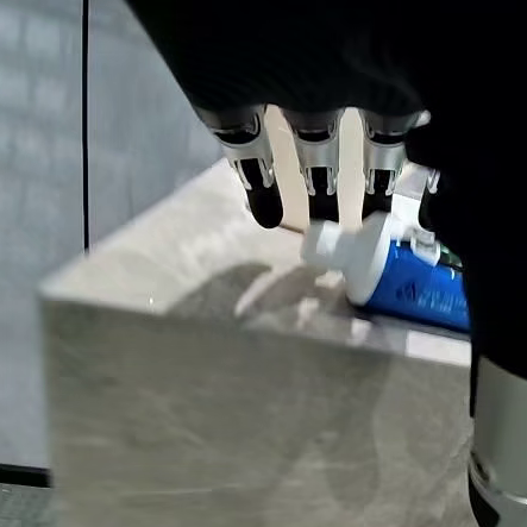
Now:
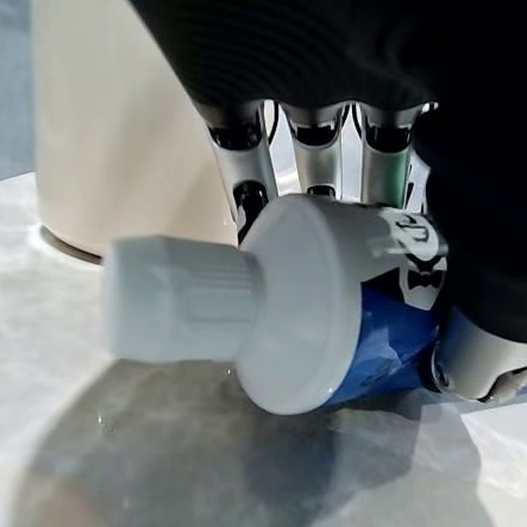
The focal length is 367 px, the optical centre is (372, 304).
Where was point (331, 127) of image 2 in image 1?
on the gripper
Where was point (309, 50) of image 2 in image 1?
on the gripper
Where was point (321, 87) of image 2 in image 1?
on the gripper
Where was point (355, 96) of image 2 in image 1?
on the gripper
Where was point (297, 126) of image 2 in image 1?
on the gripper
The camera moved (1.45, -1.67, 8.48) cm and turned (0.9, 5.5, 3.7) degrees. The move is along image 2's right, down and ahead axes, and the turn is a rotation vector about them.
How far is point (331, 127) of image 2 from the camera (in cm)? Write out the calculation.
Same point in image 1: it moves with the camera, so can't triangulate
Estimated depth ≈ 12.5 cm
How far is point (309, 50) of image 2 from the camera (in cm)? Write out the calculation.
Same point in image 1: it moves with the camera, so can't triangulate
Estimated depth ≈ 6.2 cm
